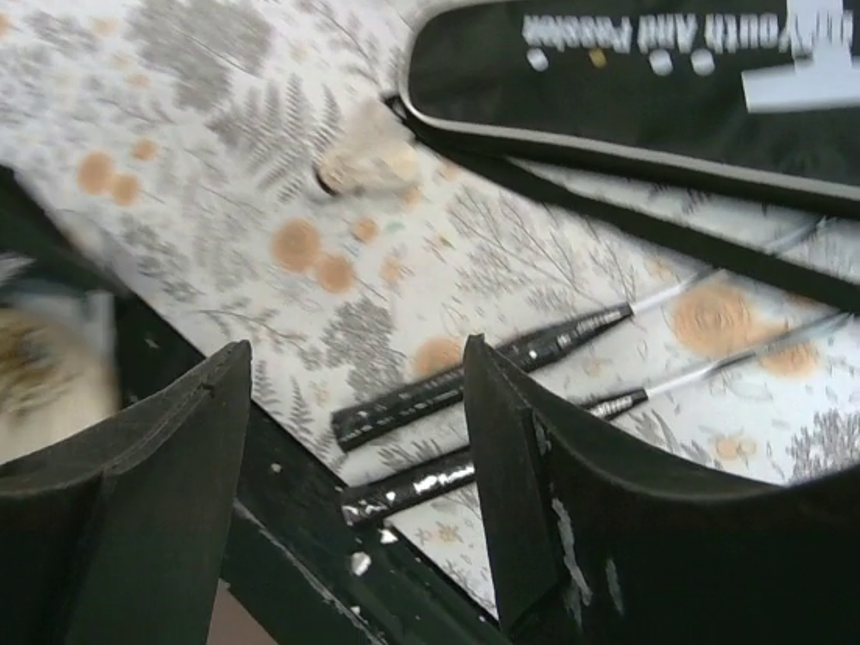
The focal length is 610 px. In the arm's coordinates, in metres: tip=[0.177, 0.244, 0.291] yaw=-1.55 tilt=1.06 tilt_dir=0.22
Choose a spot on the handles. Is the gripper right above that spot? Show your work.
Handles: at (546, 346)
Going straight down, the gripper lands at: (500, 366)
Error right in the picture ≈ 0.031 m
Error up in the picture ≈ 0.012 m
Picture right, in the arm's axes = (cos(yaw), sin(yaw)) = (cos(-1.55), sin(-1.55)) = (0.021, -1.000)
Picture up, in the arm's axes = (-sin(yaw), cos(yaw)) = (1.000, 0.021)
Move = error right × picture right + error up × picture up = 0.031 × (0.021, -1.000) + 0.012 × (1.000, 0.021) = (0.013, -0.031) m
Target = tip + move = (0.177, 0.244) + (0.013, -0.031) = (0.190, 0.213) m
Length of the move = √(0.013² + (-0.031)²) = 0.034 m
Lined up (within 0.02 m)? 0.034 ≥ 0.02, so no
